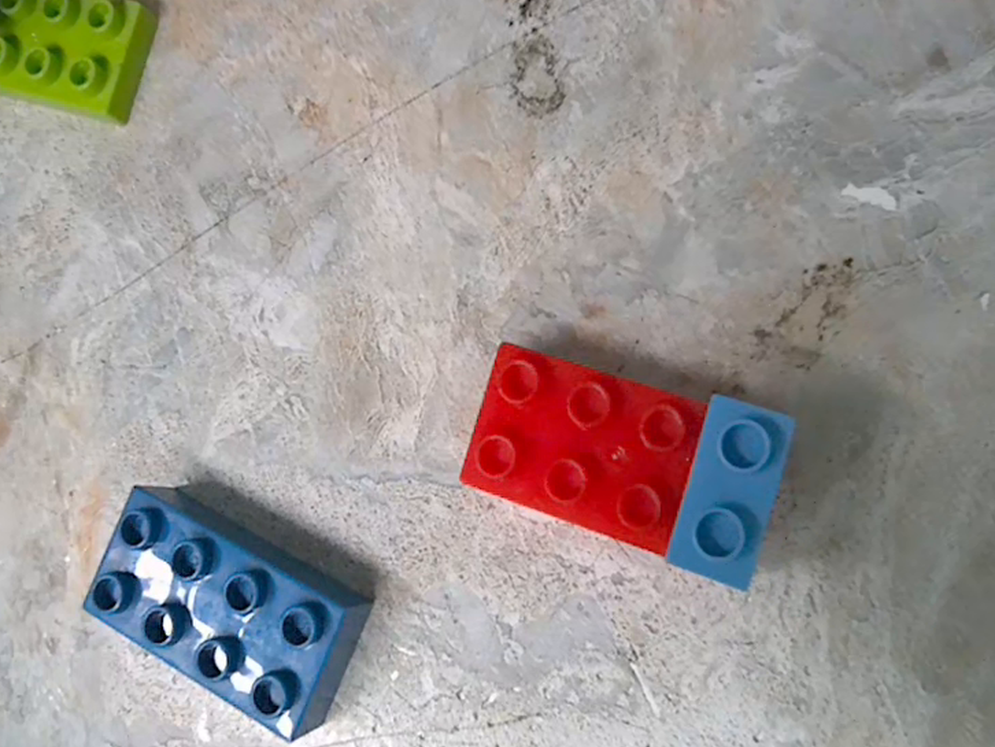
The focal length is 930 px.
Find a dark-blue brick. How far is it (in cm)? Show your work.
Position in the image: (224, 614)
Edges: (107, 541), (342, 679)
Apparent size = √((342 - 107)² + (679 - 541)²) = 273 px
True size ≈ 6.4 cm
Distance from the camera = focal length × true size / apparent size = 930 × 6.4 / 273 = 21.8 cm
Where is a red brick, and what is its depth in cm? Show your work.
Position in the image: (581, 444)
Edges: (560, 518), (606, 375)
Apparent size = √((606 - 560)² + (518 - 375)²) = 150 px
True size ≈ 2.9 cm
Distance from the camera = focal length × true size / apparent size = 930 × 2.9 / 150 = 18.0 cm
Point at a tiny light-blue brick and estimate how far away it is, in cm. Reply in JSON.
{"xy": [731, 490], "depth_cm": 17.0}
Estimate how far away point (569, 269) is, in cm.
21.9
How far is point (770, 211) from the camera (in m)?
0.209
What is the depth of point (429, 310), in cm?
22.7
